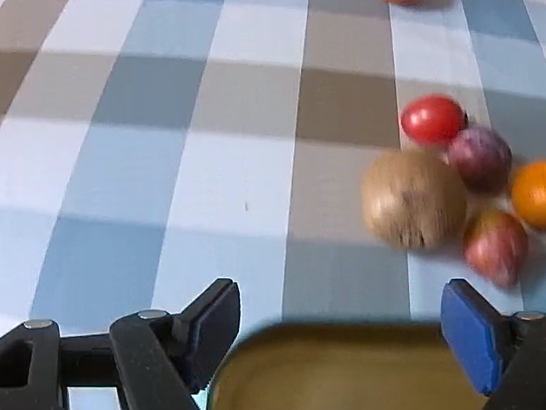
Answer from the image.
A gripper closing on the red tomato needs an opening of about 31 mm.
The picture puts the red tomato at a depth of 295 mm.
